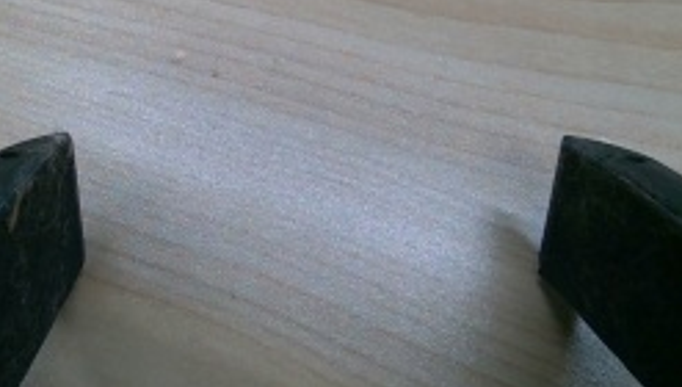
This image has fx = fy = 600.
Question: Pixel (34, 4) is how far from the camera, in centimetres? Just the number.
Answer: 11.6

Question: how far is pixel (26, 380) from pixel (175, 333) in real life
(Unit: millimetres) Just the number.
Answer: 23

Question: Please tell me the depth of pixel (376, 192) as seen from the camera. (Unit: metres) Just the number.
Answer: 0.109

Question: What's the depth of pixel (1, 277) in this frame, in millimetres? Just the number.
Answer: 64

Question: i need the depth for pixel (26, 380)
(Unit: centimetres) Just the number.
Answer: 8.8

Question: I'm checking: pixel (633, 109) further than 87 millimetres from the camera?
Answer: yes

